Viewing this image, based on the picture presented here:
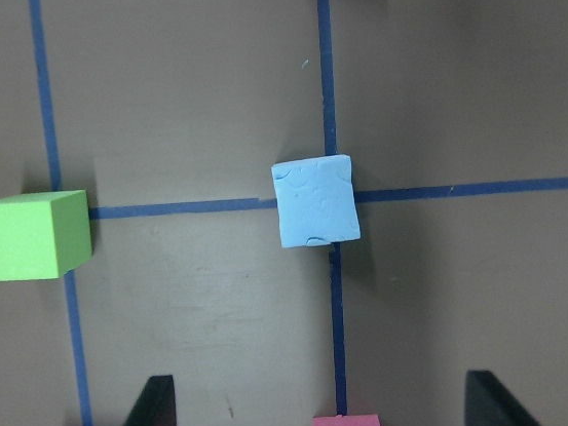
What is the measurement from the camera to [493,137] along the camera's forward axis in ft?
1.303

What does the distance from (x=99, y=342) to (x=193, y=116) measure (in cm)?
22.5

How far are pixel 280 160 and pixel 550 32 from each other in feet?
0.786

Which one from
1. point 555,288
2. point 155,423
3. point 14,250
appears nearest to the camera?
point 155,423

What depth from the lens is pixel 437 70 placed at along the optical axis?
39.0cm

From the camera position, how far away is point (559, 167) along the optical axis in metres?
0.399

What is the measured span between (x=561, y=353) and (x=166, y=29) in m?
0.442

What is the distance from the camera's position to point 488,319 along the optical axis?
0.422 m

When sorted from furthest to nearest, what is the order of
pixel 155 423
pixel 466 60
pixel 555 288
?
1. pixel 555 288
2. pixel 466 60
3. pixel 155 423

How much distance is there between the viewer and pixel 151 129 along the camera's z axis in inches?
16.01

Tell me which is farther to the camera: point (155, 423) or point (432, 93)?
point (432, 93)

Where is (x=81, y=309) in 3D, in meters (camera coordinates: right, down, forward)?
(-0.185, 0.088, 0.435)

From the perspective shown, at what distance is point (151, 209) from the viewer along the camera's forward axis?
418 mm

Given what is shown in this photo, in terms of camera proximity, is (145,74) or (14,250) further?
(145,74)

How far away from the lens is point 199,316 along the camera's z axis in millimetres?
432

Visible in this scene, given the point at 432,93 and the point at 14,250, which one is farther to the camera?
the point at 432,93

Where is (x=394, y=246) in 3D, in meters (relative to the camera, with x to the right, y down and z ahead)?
(0.096, 0.029, 0.415)

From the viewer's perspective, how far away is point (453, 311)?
42.2 centimetres

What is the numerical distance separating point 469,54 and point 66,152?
34.9cm

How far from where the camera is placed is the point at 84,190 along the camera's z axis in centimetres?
41.6

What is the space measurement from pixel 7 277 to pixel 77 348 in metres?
0.112

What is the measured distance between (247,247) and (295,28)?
0.621ft

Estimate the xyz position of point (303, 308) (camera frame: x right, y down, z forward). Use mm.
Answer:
(17, 86, 427)
